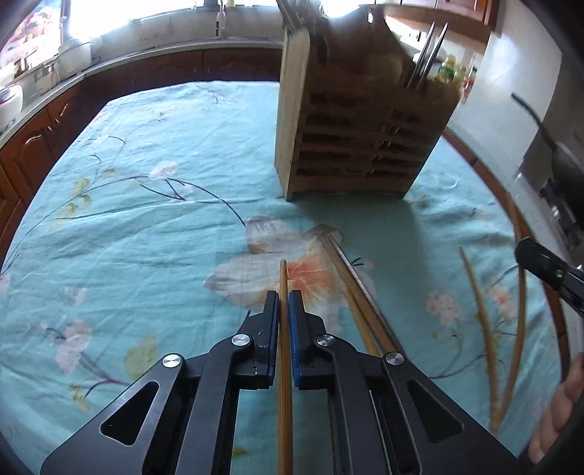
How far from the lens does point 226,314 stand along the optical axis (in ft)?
0.423

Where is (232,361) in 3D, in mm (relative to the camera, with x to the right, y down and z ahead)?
(-17, 41, 67)

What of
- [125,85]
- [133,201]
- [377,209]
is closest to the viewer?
[133,201]

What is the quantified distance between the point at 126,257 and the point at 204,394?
132mm

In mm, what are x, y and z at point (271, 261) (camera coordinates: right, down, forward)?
(-7, 15, 155)

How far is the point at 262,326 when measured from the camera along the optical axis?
8.9cm

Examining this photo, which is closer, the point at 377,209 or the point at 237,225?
the point at 237,225

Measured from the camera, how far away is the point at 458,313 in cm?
14.4

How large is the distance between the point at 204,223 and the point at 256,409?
13.3 cm

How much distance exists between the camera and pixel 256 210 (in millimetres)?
180

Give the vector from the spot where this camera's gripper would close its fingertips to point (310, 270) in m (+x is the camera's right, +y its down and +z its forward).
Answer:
(0.020, -0.014, 0.024)

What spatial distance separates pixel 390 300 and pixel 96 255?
22.7 centimetres

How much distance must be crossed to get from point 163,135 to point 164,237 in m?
0.171

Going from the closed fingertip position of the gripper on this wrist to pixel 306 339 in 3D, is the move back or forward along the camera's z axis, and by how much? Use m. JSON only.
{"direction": "back", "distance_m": 0.051}

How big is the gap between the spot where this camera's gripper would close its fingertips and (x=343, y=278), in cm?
5.0

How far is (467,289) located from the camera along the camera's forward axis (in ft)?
0.526

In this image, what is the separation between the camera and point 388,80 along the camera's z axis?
4.47 inches

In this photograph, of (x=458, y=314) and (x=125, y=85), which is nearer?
(x=458, y=314)

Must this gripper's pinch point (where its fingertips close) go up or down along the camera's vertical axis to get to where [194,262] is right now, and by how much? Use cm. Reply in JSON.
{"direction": "up", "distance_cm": 1.9}

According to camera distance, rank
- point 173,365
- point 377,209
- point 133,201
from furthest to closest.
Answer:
point 377,209 > point 133,201 > point 173,365

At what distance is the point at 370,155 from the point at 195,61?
1127 mm

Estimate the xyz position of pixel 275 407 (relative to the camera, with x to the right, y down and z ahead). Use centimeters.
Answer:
(-0.3, 9.2, 9.9)

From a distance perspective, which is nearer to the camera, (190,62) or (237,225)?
(237,225)

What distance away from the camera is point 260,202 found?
186 millimetres

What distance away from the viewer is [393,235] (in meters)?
0.185

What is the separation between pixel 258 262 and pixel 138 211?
4.46 inches

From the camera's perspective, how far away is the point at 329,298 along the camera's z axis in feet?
0.471
